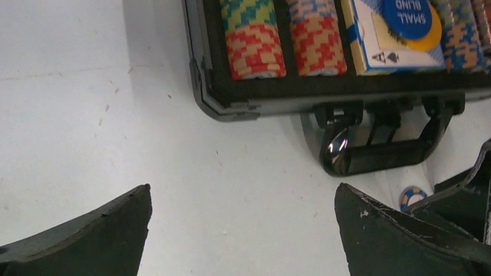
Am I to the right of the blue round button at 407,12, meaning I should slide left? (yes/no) No
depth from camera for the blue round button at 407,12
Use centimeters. Approx. 25.5 centimetres
